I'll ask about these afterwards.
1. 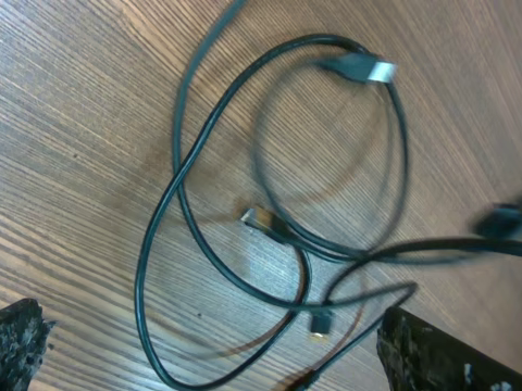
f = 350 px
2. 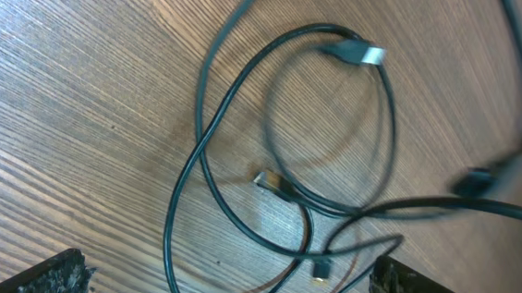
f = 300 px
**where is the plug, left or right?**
right

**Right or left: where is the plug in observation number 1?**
right

